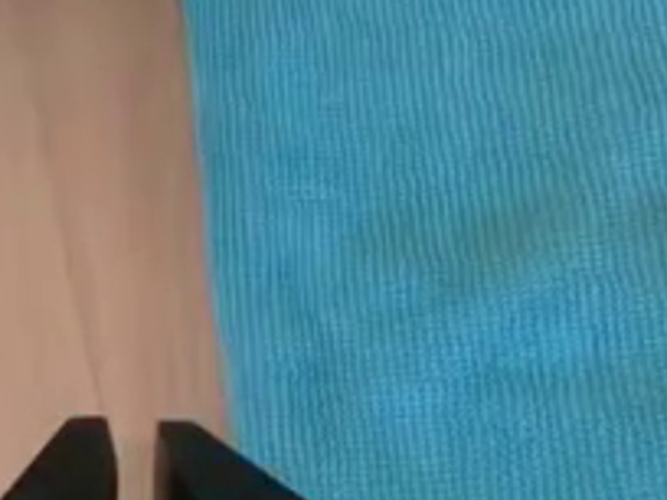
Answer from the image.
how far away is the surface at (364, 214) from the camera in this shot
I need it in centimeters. ~23.8 centimeters
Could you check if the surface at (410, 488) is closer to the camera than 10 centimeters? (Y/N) N
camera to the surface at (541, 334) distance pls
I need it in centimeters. ~22.6 centimeters
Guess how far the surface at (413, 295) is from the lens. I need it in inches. ~9.1 inches
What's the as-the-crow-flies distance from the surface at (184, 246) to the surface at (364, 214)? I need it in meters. ~0.040 meters
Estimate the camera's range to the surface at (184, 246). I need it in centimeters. ~24.1 centimeters
